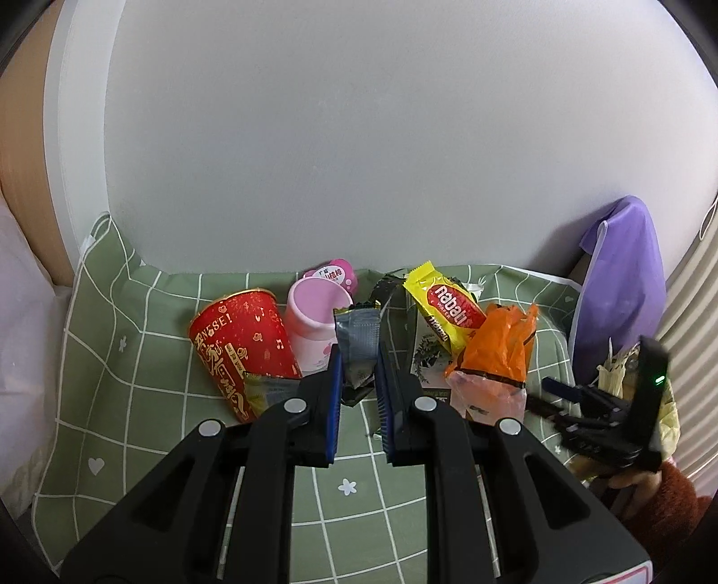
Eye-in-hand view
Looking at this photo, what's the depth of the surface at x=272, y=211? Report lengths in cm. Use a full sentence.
The surface at x=272, y=211 appears at a camera distance of 21.3cm.

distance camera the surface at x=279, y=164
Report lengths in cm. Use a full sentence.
In this image, the depth of the surface at x=279, y=164 is roughly 18.6cm.

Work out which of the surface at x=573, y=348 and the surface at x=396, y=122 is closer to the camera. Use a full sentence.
Looking at the surface at x=573, y=348 and the surface at x=396, y=122, the camera sits closer to the surface at x=396, y=122.

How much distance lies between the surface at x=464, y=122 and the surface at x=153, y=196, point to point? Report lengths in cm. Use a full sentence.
In the real scene, the surface at x=464, y=122 and the surface at x=153, y=196 are separated by 25.9cm, point to point.

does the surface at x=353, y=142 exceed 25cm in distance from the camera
No.

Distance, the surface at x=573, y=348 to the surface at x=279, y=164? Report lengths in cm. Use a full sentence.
A string stretched from the surface at x=573, y=348 to the surface at x=279, y=164 would measure 45.3cm.

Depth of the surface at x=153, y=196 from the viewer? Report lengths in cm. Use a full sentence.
Relative to the camera, the surface at x=153, y=196 sits at a depth of 17.2cm.

